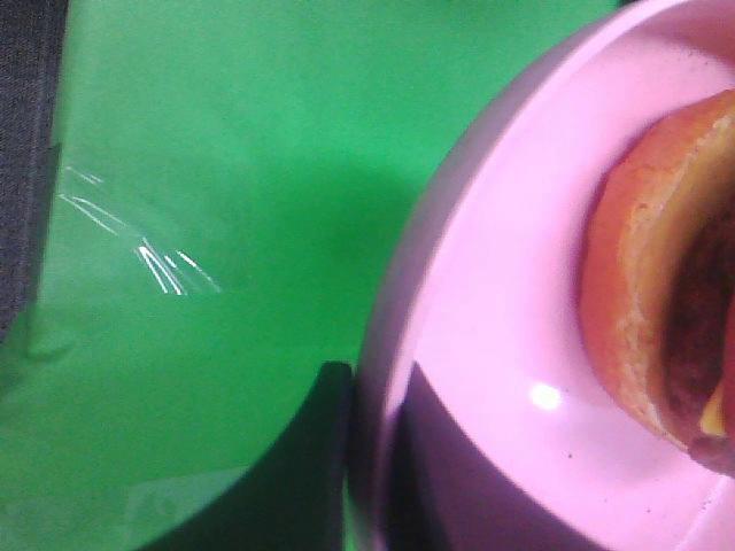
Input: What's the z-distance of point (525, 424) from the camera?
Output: Approx. 5.6 inches.
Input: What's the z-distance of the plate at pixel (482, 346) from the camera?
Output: Approx. 5.2 inches.
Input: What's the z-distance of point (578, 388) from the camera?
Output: Approx. 6.0 inches.
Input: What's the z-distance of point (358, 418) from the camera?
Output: Approx. 3.8 inches.
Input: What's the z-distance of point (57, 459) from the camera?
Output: Approx. 9.0 inches.
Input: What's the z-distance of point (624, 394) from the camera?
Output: Approx. 5.6 inches.
